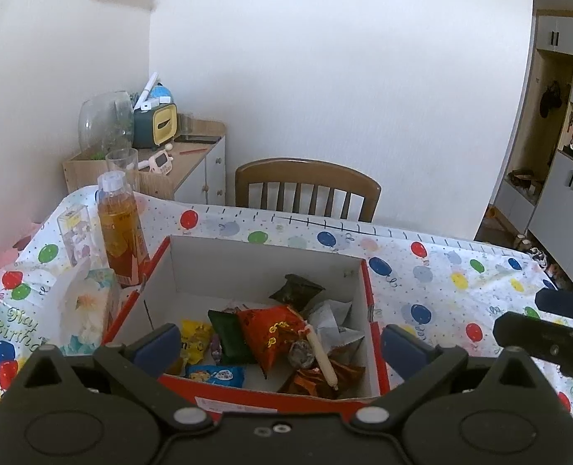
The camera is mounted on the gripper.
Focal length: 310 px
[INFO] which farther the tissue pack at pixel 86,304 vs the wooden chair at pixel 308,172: the wooden chair
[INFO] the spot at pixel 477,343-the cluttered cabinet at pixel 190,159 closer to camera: the spot at pixel 477,343
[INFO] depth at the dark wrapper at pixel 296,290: 405 mm
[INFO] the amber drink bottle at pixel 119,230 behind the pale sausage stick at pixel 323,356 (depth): 94 mm
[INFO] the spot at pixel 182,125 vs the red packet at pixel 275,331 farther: the spot at pixel 182,125
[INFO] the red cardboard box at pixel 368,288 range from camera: 367 mm
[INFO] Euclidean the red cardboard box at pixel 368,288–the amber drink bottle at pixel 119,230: 357 mm
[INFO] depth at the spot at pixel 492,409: 49 mm
